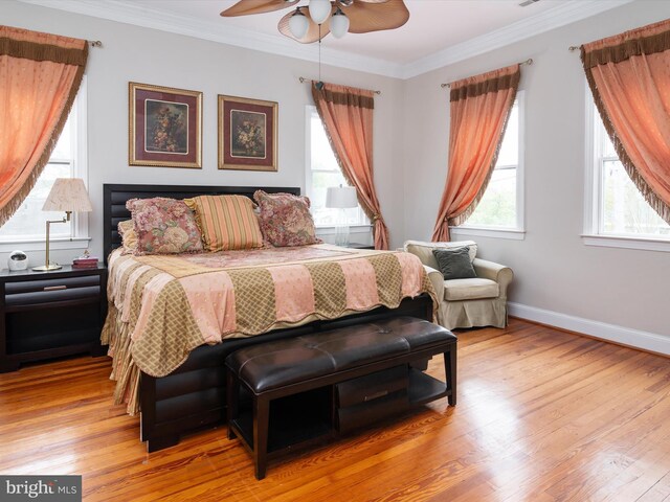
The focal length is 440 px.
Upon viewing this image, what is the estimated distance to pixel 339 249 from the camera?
12.0 feet

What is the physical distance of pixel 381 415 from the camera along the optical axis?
2.33 m

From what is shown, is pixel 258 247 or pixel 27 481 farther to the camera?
pixel 258 247

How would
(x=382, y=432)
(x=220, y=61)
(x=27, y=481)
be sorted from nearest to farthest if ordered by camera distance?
(x=27, y=481) → (x=382, y=432) → (x=220, y=61)

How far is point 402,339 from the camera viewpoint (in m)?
2.44

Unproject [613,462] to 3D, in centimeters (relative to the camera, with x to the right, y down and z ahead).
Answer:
(132, 100, 210)

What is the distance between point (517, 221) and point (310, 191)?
2.30 m

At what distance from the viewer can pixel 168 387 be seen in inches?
86.0

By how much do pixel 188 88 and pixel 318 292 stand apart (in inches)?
111

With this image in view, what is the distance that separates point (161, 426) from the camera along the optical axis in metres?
2.19

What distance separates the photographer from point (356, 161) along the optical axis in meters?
5.40

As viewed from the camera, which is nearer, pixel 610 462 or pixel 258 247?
pixel 610 462

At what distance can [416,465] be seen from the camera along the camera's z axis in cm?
208

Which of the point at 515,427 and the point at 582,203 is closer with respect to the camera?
the point at 515,427

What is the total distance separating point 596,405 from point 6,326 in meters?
4.10

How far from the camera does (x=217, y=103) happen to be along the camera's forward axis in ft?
14.8

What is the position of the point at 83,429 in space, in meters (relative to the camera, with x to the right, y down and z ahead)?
(-1.35, 0.96, 2.39)

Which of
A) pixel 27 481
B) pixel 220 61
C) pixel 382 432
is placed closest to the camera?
pixel 27 481

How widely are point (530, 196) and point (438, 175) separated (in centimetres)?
129

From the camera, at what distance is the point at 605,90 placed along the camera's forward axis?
373 cm

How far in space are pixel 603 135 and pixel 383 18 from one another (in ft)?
8.07

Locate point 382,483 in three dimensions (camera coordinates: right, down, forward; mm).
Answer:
(208, 1017, 1943)

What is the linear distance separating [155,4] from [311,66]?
1.76m
